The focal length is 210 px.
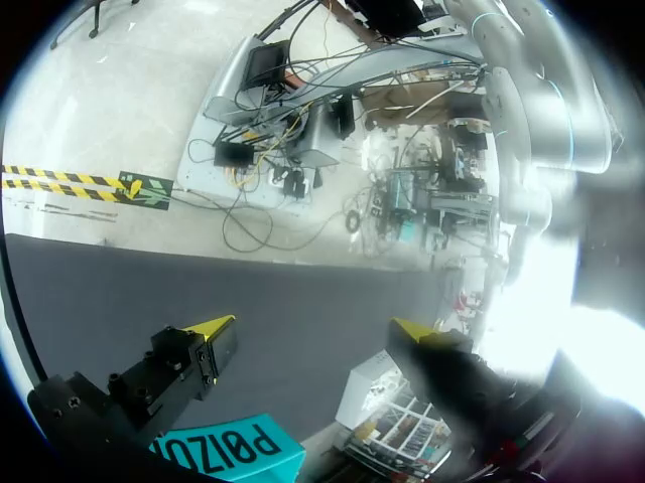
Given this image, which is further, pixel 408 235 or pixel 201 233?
pixel 408 235

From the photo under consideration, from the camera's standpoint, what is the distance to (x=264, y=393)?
0.41 m

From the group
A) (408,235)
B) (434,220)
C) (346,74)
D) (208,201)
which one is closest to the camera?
(346,74)

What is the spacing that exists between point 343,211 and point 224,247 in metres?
1.00

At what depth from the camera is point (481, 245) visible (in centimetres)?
178.7

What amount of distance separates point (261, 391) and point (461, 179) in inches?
99.54

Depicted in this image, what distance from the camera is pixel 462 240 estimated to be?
2131 mm

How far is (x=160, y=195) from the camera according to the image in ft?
2.61

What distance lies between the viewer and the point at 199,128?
778 mm

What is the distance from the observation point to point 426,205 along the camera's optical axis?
76.95 inches

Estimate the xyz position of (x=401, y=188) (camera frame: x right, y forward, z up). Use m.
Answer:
(0.884, 2.001, 0.567)

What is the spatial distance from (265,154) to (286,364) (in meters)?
0.98

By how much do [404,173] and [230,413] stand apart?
2.27 m

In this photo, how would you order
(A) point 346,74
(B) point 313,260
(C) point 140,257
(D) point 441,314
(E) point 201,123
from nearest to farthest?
1. (C) point 140,257
2. (A) point 346,74
3. (E) point 201,123
4. (B) point 313,260
5. (D) point 441,314

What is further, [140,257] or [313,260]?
[313,260]

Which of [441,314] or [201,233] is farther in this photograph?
[441,314]

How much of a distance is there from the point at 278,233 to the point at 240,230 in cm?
25.9

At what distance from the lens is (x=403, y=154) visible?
2.45 meters

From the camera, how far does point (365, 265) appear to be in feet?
6.61

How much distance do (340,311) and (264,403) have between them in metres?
0.33

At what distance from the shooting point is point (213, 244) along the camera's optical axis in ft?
3.33

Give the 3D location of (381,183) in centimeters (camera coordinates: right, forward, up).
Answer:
(68.8, 207.7, 62.8)

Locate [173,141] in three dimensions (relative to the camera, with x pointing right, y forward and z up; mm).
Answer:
(-688, 778, 500)
